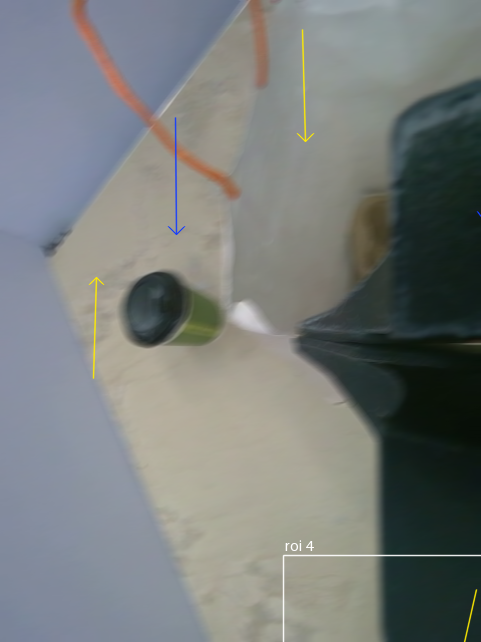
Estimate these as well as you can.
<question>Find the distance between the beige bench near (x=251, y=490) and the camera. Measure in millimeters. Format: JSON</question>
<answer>{"value_mm": 472}</answer>
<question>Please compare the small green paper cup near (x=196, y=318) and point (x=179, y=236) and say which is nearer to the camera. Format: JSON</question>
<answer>{"value": "small green paper cup near (x=196, y=318)"}</answer>
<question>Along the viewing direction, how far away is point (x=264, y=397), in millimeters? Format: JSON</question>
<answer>{"value_mm": 484}</answer>
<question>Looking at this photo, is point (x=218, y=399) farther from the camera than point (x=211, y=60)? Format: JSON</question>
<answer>{"value": false}</answer>
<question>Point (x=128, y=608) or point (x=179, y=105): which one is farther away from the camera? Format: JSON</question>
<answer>{"value": "point (x=179, y=105)"}</answer>
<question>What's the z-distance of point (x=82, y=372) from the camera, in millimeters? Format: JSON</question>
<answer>{"value_mm": 640}</answer>
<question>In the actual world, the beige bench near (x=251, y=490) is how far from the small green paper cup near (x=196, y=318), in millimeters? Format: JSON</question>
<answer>{"value_mm": 220}</answer>
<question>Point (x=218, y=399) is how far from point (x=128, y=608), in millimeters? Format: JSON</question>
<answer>{"value_mm": 251}</answer>
